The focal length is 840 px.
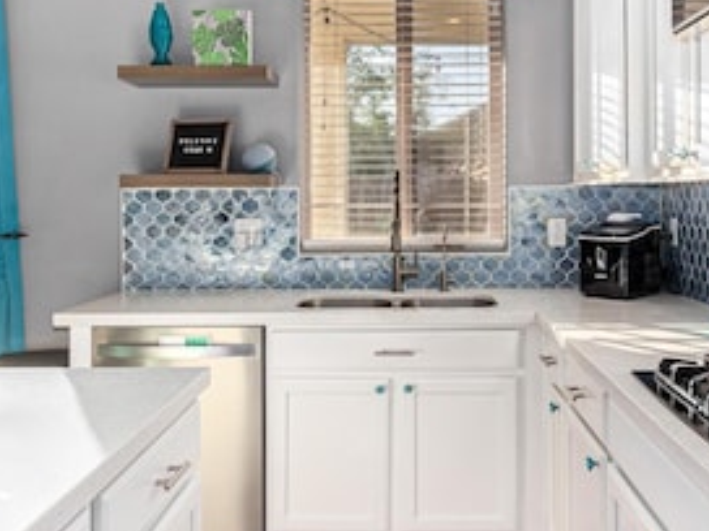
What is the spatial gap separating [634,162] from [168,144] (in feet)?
6.27

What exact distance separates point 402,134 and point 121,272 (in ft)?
4.29

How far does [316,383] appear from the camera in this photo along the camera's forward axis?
293 cm

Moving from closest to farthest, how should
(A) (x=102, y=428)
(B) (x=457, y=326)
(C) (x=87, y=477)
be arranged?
(C) (x=87, y=477) < (A) (x=102, y=428) < (B) (x=457, y=326)

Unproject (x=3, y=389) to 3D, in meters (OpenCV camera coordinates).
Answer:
(-0.64, 0.22, 1.61)

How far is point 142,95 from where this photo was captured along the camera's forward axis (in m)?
3.50

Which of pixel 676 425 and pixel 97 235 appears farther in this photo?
pixel 97 235

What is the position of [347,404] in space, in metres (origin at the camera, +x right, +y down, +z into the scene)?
(-0.02, 0.47, 2.92)

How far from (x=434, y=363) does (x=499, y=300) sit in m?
0.43

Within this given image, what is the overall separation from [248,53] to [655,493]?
2.42m

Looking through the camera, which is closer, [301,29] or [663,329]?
[663,329]

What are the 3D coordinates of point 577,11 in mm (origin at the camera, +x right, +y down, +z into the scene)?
(889, -1013, 3205)

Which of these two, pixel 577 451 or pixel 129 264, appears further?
pixel 129 264

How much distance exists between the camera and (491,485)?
2.92 meters

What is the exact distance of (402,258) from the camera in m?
3.44

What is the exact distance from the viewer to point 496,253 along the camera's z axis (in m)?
3.46

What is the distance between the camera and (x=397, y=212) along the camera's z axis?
133 inches

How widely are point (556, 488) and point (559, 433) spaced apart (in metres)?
0.20

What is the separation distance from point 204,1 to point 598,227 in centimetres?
186

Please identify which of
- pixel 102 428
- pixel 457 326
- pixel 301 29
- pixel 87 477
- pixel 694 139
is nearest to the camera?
pixel 87 477

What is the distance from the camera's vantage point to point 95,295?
11.8ft

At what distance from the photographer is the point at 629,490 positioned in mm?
1744

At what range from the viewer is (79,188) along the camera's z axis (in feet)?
11.7
